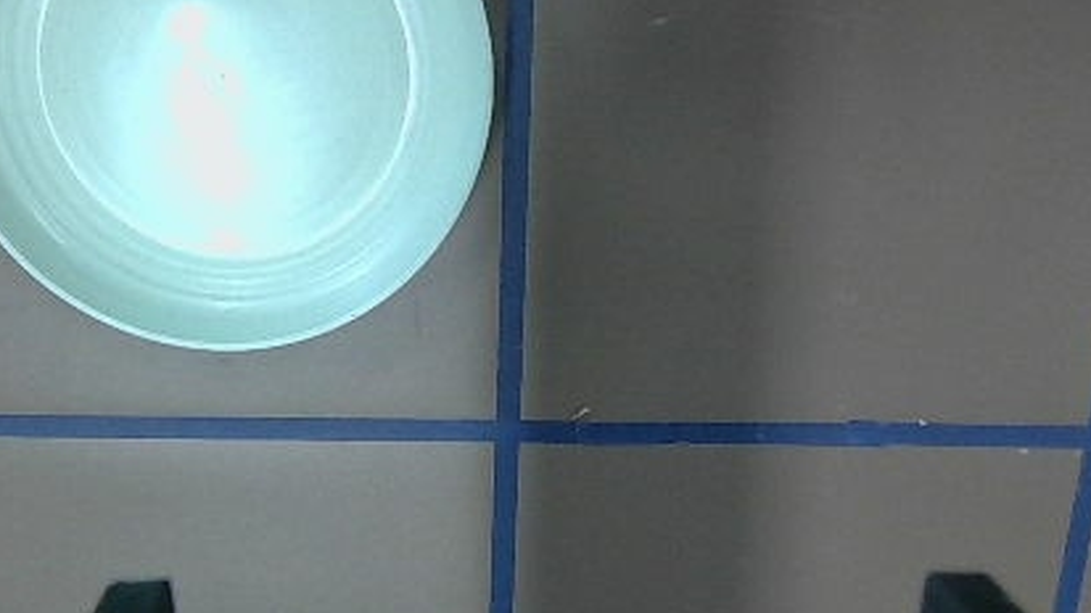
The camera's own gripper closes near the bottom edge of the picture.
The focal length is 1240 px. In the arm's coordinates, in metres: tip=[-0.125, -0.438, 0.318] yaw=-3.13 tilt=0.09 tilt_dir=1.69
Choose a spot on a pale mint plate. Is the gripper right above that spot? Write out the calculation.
Pale mint plate: at (215, 67)
Going straight down, the gripper lands at: (496, 160)
Error right in the image ≈ -0.103 m
Error up in the image ≈ 0.037 m
Image right, in the arm's axes = (cos(yaw), sin(yaw)) = (cos(-3.13), sin(-3.13)) = (-1.000, -0.012)
Image up, in the arm's axes = (-sin(yaw), cos(yaw)) = (0.012, -1.000)
Move = error right * image right + error up * image up = -0.103 * (-1.000, -0.012) + 0.037 * (0.012, -1.000) = (0.103, -0.036) m
Goal = tip + move = (-0.125, -0.438) + (0.103, -0.036) = (-0.022, -0.474) m
Distance to move = sqrt(0.103^2 + (-0.036)^2) = 0.109 m
Lined up (within 0.02 m)? 0.109 >= 0.02, so no
